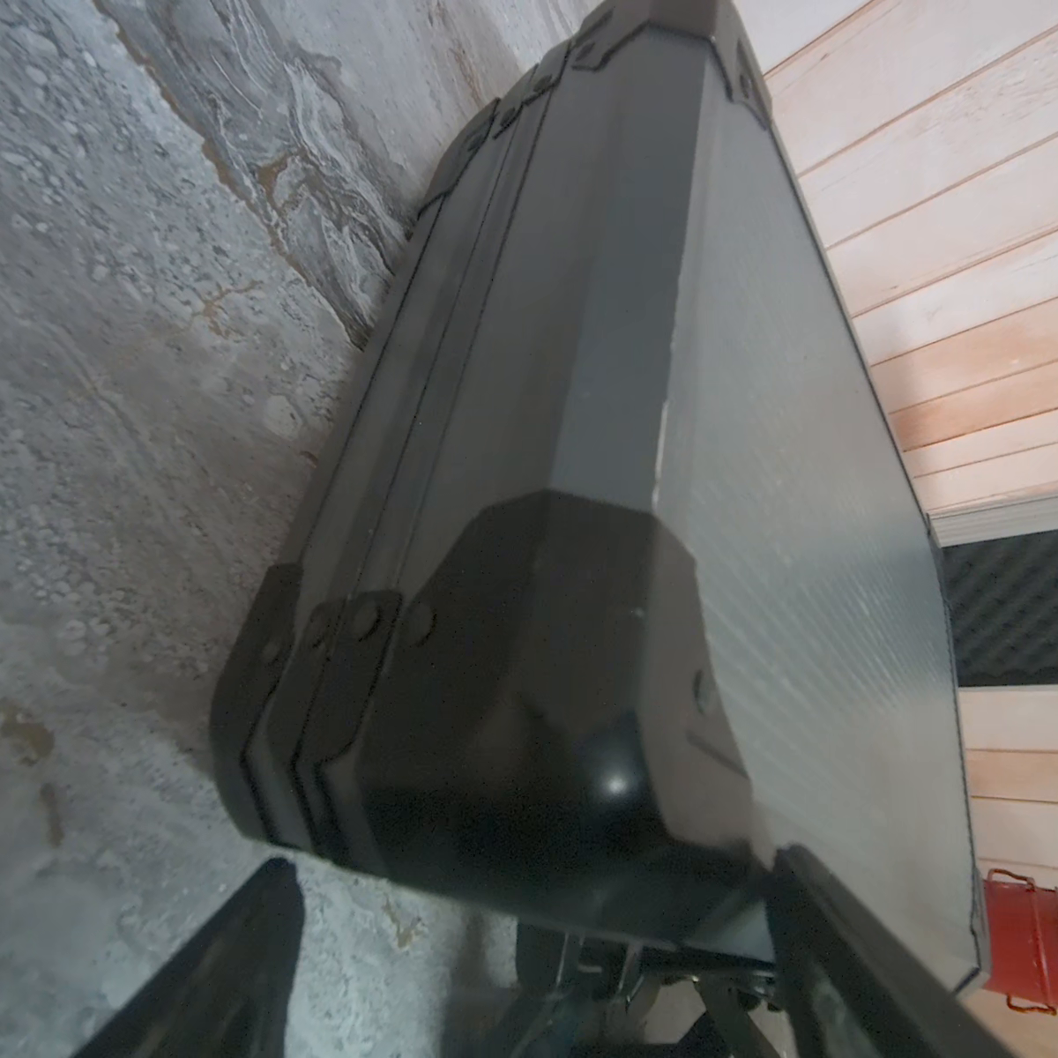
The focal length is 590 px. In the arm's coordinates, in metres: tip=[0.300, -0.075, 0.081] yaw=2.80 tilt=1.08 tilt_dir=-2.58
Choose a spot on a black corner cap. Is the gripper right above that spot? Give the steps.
Black corner cap: at (529, 686)
Where the gripper would land: (536, 878)
Error right in the image: about -0.026 m
Error up in the image: about 0.026 m
Image right, in the arm's axes = (cos(yaw), sin(yaw)) = (cos(2.80), sin(2.80)) = (-0.942, 0.335)
Image up, in the arm's axes = (-sin(yaw), cos(yaw)) = (-0.335, -0.942)
Move = error right * image right + error up * image up = -0.026 * (-0.942, 0.335) + 0.026 * (-0.335, -0.942) = (0.016, -0.033) m
Goal = tip + move = (0.300, -0.075) + (0.016, -0.033) = (0.316, -0.108) m
Length of the move = sqrt(0.016^2 + (-0.033)^2) = 0.037 m
Lined up (within 0.02 m)? 0.037 >= 0.02, so no
